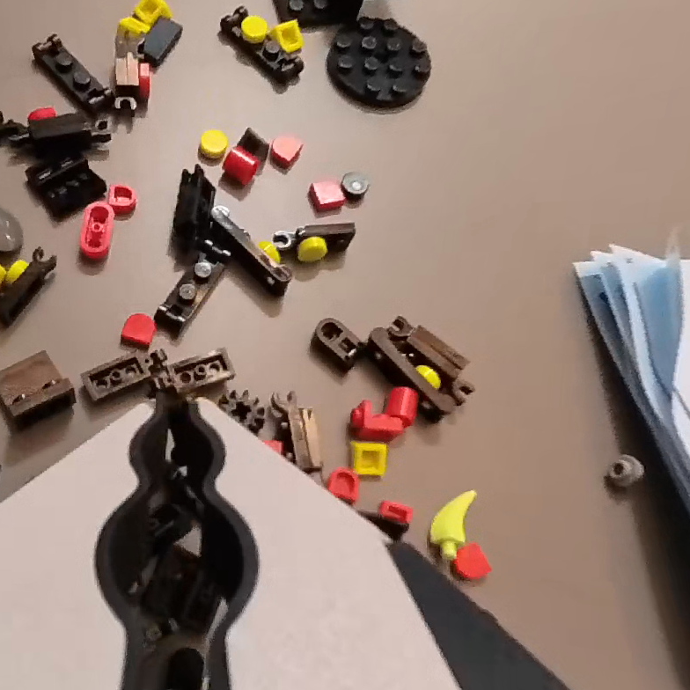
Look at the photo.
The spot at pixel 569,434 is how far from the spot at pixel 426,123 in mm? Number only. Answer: 105
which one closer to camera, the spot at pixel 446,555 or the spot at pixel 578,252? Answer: spot at pixel 446,555
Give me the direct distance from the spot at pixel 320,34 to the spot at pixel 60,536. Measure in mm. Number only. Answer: 205
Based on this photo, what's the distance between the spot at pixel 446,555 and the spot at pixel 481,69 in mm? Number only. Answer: 161
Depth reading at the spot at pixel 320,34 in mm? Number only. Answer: 249
